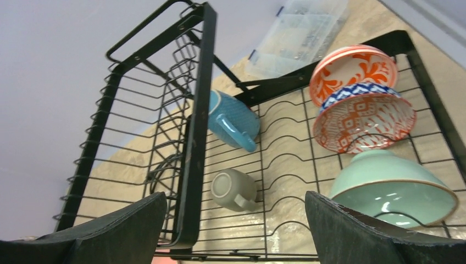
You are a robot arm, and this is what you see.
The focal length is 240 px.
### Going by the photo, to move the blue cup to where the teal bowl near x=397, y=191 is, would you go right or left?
right

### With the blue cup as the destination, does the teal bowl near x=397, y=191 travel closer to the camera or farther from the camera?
farther

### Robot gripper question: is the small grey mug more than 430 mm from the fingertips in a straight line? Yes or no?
No

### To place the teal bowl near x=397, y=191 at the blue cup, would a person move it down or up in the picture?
up

